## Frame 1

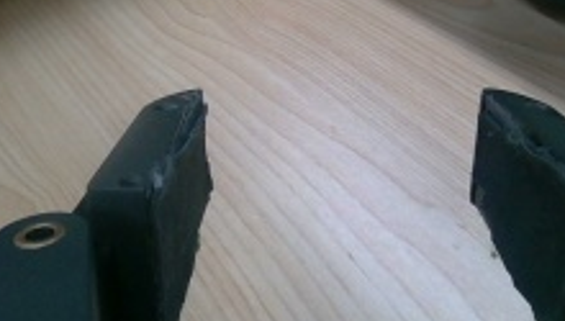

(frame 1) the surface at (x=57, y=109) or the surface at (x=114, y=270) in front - The surface at (x=114, y=270).
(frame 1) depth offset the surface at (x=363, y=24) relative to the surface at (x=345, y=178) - 3.8 cm.
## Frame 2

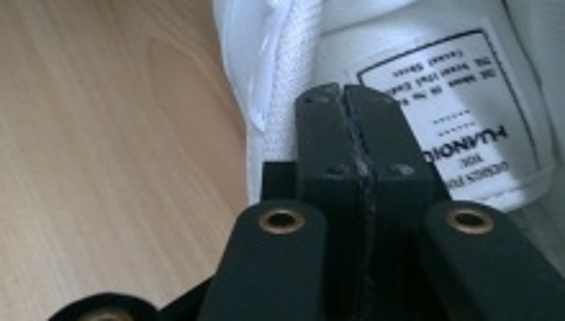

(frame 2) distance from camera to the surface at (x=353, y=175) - 8.0 cm.
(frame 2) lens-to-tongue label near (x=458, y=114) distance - 13.2 cm.
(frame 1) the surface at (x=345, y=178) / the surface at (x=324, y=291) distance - 4.5 cm.
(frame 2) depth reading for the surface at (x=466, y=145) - 13.0 cm.
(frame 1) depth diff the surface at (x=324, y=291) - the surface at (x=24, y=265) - 13.7 cm.
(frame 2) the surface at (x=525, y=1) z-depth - 10.3 cm.
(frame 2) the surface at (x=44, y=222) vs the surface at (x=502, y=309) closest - The surface at (x=502, y=309).
